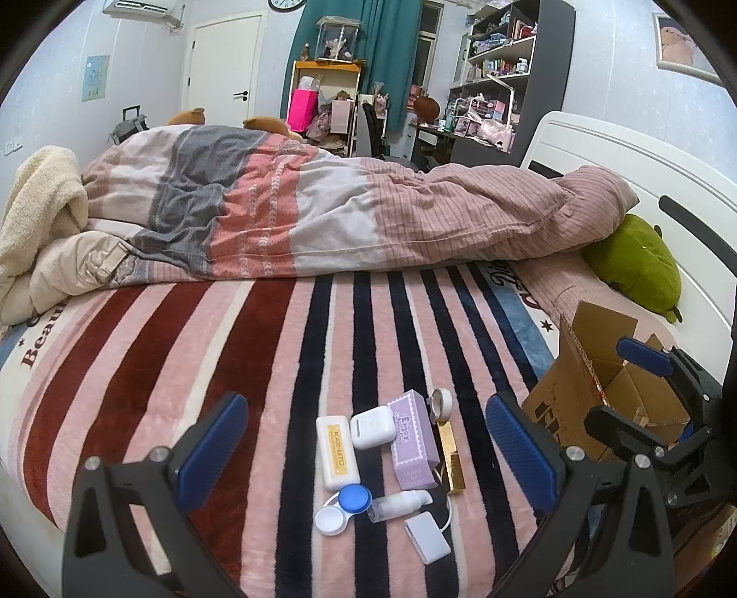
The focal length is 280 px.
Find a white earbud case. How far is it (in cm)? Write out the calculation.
Position in the image: (371, 428)
Edge pixels: (350, 434), (394, 421)
Apparent span = √((394 − 350)² + (434 − 421)²) = 46 px
Actual span ≈ 4.8 cm
Distance from the camera = focal length × actual span ÷ apparent span = 280 × 4.8 ÷ 46 = 29.2 cm
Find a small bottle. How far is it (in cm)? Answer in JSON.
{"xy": [400, 504], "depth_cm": 21.7}
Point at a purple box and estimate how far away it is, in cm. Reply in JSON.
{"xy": [411, 438], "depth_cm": 26.4}
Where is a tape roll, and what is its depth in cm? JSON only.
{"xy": [441, 402], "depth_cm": 30.1}
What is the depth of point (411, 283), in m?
0.55
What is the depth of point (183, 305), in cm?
38.5
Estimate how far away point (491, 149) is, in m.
1.19
